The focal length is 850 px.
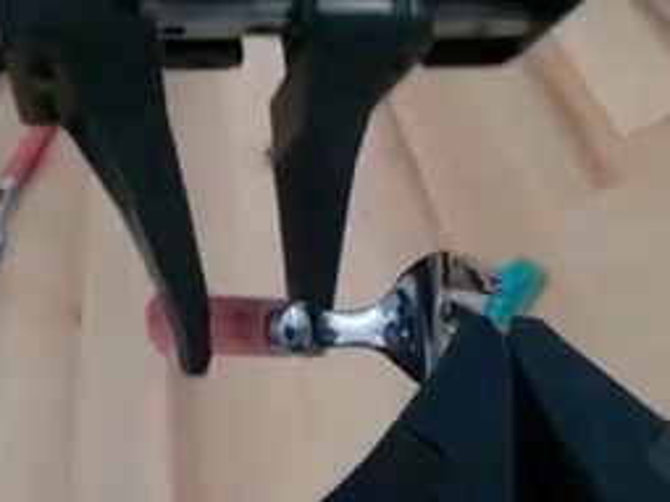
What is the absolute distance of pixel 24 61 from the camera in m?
0.180

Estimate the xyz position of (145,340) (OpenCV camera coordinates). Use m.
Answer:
(-0.087, 0.041, 0.414)

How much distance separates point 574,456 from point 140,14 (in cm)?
13.8

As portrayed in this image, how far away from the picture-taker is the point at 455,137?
41.4 centimetres

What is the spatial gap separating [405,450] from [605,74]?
367 mm

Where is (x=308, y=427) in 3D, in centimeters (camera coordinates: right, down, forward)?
(-0.9, 7.0, 34.8)

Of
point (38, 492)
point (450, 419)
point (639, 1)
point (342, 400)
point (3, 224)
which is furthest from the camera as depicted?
point (3, 224)

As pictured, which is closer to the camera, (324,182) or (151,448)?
(324,182)

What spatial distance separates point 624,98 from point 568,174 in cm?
5.1

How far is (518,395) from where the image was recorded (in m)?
0.083

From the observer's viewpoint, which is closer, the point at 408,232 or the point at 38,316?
the point at 408,232

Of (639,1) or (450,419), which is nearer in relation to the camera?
(450,419)

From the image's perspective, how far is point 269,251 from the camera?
1.372ft

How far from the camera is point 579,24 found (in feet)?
1.410

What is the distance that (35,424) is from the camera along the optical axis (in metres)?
0.409

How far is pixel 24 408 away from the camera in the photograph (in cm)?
41.9

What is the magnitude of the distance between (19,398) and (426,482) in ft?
1.292

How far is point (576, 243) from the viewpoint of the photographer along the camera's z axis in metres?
0.348

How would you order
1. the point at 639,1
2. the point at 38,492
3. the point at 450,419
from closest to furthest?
the point at 450,419
the point at 38,492
the point at 639,1

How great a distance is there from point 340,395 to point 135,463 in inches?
3.65

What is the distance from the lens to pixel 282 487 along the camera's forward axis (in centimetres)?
33.6

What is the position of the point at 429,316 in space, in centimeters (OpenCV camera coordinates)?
(1.7, 1.1, 14.9)

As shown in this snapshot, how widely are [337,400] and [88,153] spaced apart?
0.188 meters
